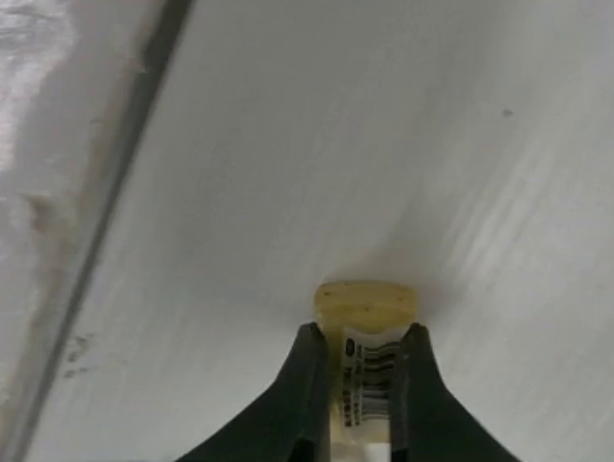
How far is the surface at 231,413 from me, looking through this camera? 9.7 cm.
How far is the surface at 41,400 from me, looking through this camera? 16.3 cm.
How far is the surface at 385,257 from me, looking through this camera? 14.6 cm.
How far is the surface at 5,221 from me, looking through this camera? 14.6 cm.
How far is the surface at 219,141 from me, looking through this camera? 13.9 cm.
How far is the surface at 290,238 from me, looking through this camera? 14.6 cm.
